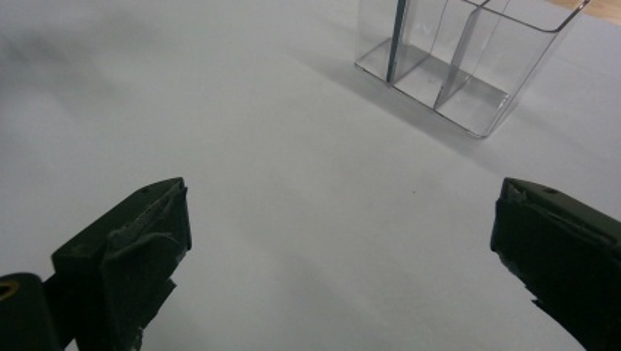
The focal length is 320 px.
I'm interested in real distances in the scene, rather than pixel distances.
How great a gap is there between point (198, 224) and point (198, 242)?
12 mm

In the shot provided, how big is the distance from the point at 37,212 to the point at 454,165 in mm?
288

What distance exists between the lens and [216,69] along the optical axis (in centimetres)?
28.7

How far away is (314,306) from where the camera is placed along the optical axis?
175mm

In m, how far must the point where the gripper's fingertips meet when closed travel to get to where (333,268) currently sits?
0.089

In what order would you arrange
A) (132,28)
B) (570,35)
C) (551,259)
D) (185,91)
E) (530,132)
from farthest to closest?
(132,28)
(570,35)
(185,91)
(530,132)
(551,259)

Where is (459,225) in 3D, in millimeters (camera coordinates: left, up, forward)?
(-93, -32, 198)

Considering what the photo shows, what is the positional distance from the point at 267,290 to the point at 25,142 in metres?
0.231

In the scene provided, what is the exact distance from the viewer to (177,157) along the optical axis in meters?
0.235

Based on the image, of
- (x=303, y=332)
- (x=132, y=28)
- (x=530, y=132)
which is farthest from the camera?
(x=132, y=28)

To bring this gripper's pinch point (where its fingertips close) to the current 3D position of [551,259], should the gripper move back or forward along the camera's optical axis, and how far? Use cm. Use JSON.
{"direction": "back", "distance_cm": 4.1}

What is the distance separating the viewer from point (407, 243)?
193 millimetres

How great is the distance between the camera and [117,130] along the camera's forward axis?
0.252 meters

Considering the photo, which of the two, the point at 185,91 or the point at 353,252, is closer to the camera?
the point at 353,252

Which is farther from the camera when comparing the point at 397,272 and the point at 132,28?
the point at 132,28

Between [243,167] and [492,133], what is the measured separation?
185 mm

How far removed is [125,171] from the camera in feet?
0.753

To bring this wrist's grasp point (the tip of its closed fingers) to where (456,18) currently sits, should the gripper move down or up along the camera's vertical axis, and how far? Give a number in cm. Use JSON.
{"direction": "up", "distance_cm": 10.4}

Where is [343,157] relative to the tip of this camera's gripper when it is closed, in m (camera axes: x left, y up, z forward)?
(-0.015, 0.019, 0.117)

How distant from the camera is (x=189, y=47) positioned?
307 millimetres

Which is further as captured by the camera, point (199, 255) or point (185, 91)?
point (185, 91)

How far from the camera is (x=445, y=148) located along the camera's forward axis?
0.754 feet

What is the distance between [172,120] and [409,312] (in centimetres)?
21.9

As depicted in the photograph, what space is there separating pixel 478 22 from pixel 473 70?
3.9 cm

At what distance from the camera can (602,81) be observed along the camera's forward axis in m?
0.260

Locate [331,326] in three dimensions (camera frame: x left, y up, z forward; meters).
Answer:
(-0.012, -0.081, 0.170)

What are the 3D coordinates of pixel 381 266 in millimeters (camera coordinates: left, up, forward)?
(-42, -54, 186)
